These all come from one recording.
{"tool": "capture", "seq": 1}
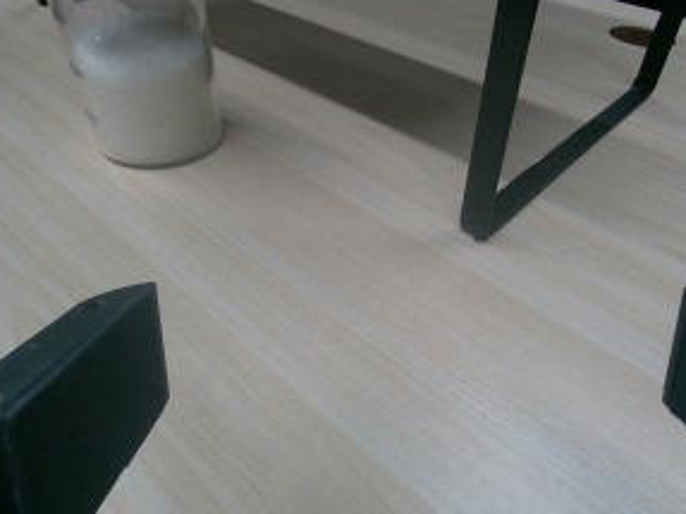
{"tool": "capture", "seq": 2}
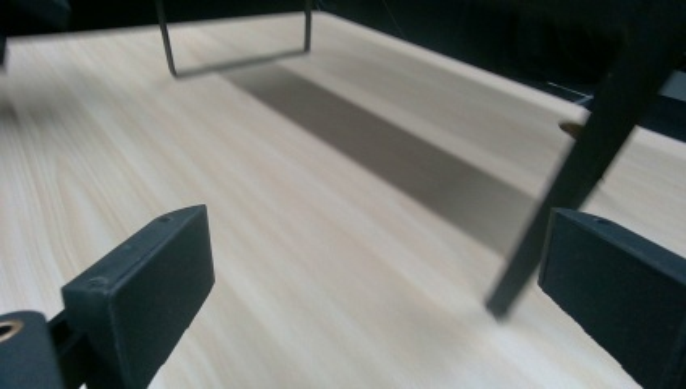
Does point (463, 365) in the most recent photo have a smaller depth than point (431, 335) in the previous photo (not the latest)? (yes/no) Yes
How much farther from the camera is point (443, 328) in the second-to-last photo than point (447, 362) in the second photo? 3.0 centimeters
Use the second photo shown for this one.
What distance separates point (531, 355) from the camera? 17.9 centimeters
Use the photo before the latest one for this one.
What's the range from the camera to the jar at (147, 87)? 27.0 centimeters
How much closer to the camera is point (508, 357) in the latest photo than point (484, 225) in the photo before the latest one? 5.9 centimeters
